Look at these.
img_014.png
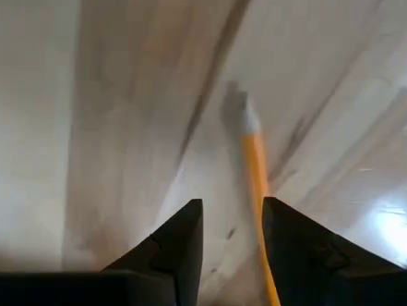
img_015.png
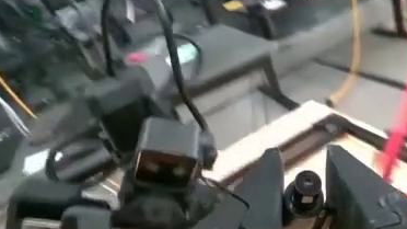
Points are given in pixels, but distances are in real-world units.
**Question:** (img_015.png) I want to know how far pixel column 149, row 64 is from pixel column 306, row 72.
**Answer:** Approximately 226.4cm.

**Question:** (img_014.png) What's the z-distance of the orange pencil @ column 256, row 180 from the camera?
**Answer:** Approximately 11.9cm.

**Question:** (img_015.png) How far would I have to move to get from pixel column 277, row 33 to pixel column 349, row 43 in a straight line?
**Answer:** Approximately 83.7cm.

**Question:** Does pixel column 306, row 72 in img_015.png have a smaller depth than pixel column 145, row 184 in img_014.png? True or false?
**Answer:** False.

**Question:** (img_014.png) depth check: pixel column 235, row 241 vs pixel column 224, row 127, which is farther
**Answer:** Pixel column 235, row 241.

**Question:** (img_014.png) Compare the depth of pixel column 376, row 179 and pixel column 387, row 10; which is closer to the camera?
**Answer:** Pixel column 387, row 10.

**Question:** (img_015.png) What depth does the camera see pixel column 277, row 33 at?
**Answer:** Approximately 389.8cm.

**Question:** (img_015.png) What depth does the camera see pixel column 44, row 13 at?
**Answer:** Approximately 327.6cm.

